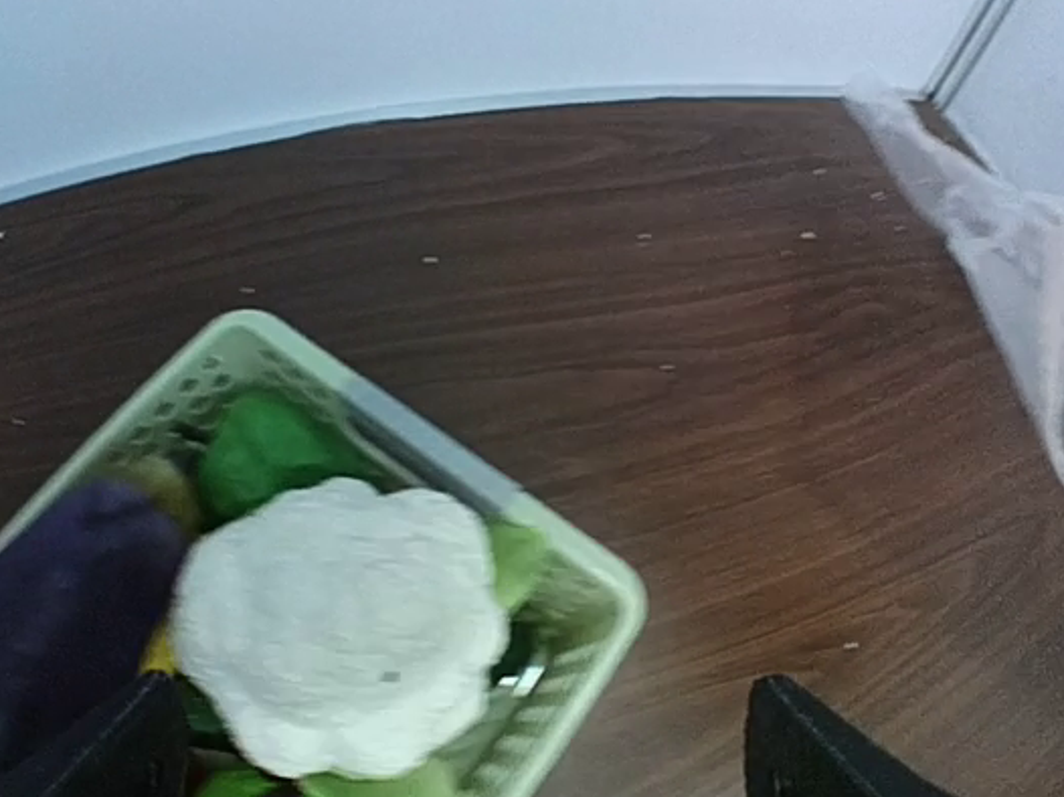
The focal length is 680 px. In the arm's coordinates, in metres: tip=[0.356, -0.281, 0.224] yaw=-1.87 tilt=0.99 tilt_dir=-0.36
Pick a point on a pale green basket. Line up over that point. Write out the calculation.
Pale green basket: pixel (587, 607)
Where the gripper would land: (428, 740)
Offset right in the picture ≈ 0.062 m
Offset up in the picture ≈ 0.053 m
Picture right, in the arm's axes = (cos(yaw), sin(yaw)) = (cos(-1.87), sin(-1.87)) = (-0.295, -0.956)
Picture up, in the arm's axes = (-sin(yaw), cos(yaw)) = (0.956, -0.295)
Move = offset right * picture right + offset up * picture up = 0.062 * (-0.295, -0.956) + 0.053 * (0.956, -0.295) = (0.032, -0.075) m
Goal = tip + move = (0.356, -0.281) + (0.032, -0.075) = (0.388, -0.356) m
Distance to move = sqrt(0.032^2 + (-0.075)^2) = 0.082 m
Lined up before moving (within 0.02 m)? 0.082 >= 0.02, so no
